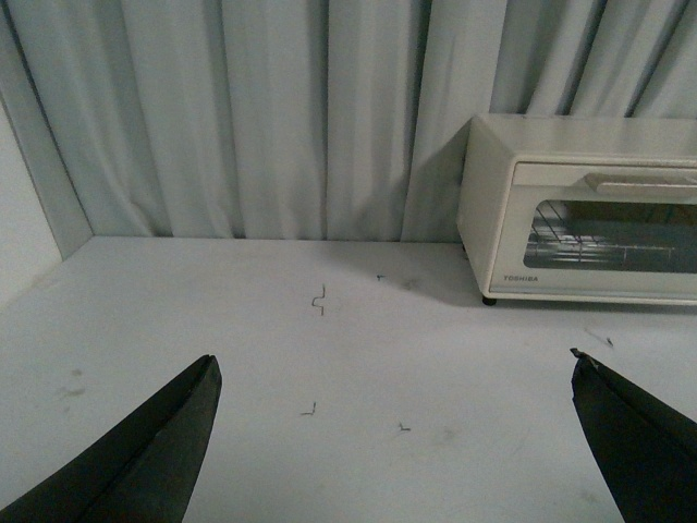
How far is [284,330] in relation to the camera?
0.509 m

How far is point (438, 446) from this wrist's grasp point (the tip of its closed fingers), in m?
0.316

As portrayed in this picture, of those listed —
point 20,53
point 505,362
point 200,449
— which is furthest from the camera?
point 20,53

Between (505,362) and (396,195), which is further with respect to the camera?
(396,195)

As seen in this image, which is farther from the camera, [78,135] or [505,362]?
[78,135]

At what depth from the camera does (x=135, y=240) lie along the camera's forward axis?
66.9 cm

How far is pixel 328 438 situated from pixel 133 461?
1.108ft

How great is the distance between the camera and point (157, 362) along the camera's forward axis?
46.2 centimetres

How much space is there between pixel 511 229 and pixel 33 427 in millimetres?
503

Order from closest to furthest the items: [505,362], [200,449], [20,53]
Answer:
[200,449]
[505,362]
[20,53]

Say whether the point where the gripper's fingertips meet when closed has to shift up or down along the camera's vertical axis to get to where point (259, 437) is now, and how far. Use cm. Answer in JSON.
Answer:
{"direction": "down", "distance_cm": 12.9}

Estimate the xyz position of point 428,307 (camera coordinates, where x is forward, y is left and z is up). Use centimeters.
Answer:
(54.9, -10.1, -5.1)

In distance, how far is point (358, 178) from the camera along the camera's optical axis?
623 mm

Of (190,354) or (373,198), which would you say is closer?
(190,354)

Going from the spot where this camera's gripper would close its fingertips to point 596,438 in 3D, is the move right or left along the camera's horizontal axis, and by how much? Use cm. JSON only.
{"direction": "right", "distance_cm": 4.3}

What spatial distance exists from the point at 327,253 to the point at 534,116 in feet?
1.108

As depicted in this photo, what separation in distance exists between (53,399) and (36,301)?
18.8cm

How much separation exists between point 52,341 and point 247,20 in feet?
1.419

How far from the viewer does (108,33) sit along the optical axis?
1.732ft

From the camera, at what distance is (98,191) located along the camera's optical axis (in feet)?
2.084

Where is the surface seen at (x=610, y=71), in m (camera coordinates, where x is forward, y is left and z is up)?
(0.536, -0.327, 0.245)

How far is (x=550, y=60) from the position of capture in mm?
533

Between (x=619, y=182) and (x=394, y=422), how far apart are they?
317 mm

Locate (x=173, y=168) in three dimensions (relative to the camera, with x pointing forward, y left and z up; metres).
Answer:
(0.612, 0.246, 0.140)

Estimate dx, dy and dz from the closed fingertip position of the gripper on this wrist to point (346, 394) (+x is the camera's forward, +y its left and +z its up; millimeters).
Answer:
(325, 10, -103)

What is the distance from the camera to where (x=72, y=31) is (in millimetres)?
515

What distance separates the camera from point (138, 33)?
1.684 feet
